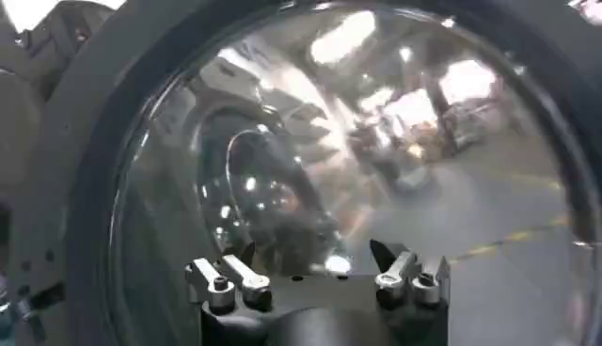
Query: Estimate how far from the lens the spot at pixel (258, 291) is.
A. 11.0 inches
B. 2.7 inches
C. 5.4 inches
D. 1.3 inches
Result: C. 5.4 inches
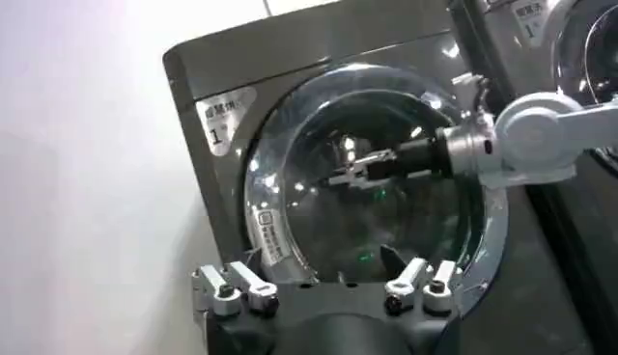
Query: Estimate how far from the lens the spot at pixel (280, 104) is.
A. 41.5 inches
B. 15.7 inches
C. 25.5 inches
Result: C. 25.5 inches
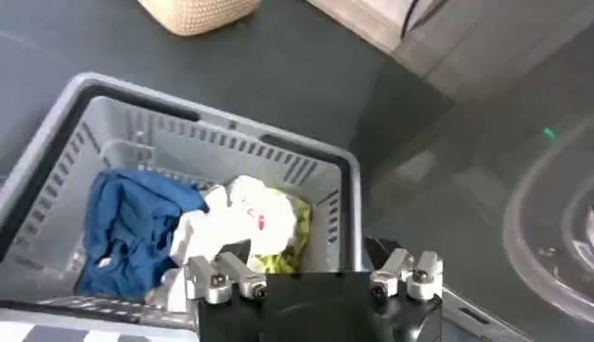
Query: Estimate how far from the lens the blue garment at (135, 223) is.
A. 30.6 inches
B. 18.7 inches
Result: B. 18.7 inches
